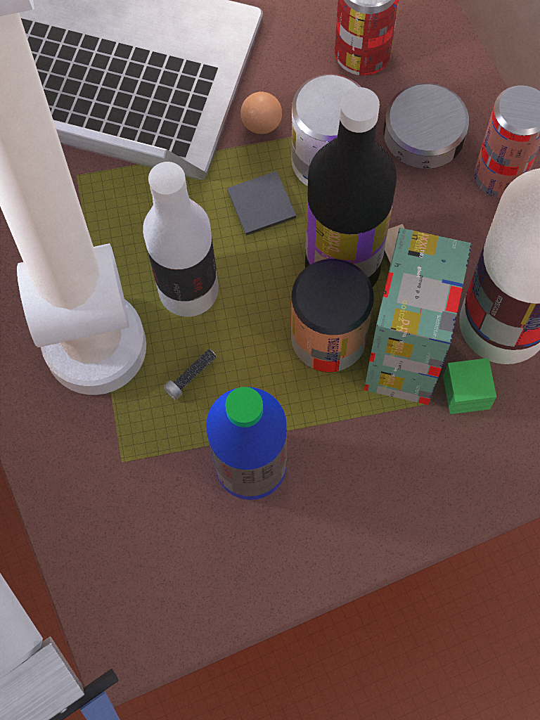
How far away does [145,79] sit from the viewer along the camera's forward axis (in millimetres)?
1273

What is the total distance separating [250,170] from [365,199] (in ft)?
0.867

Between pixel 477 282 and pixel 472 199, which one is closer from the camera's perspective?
pixel 477 282

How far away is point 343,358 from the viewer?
44.78 inches

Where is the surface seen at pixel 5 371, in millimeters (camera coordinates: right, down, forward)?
(-258, 11, 1179)

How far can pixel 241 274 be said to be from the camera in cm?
121.0

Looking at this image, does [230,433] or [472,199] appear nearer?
[230,433]

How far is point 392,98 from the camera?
1.240 m

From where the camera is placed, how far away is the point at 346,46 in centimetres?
124.2

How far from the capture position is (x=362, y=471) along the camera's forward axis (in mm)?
1141

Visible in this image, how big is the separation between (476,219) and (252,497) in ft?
1.204

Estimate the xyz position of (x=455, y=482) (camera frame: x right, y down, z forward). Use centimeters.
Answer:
(17.5, 11.5, 113.6)

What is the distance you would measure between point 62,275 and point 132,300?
8.88 inches

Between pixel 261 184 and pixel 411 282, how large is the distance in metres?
0.279

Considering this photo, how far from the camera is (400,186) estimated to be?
1242 mm

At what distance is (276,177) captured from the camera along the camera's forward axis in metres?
1.239

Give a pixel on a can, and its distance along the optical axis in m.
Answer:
(330, 314), 1.076 m

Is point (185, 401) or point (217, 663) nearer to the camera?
point (185, 401)
